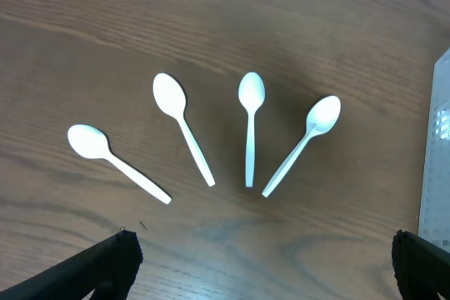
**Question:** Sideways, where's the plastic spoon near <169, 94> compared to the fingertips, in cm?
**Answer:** 13 centimetres left

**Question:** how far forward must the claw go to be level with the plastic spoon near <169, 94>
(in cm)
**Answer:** 29 centimetres

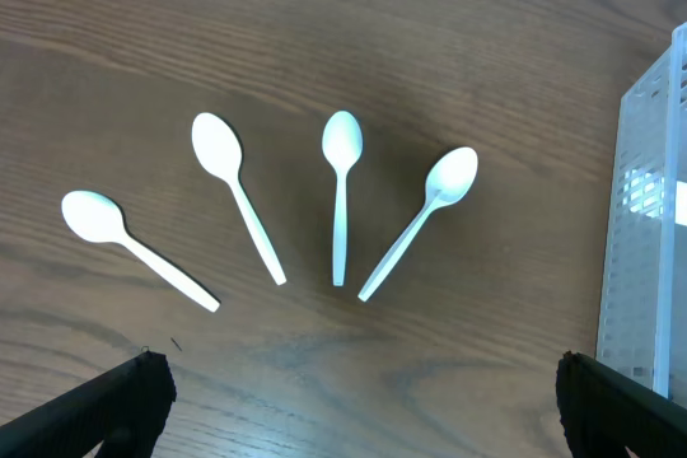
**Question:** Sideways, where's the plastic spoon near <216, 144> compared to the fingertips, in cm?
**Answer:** 13 centimetres left

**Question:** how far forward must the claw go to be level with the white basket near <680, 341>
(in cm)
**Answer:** 21 centimetres

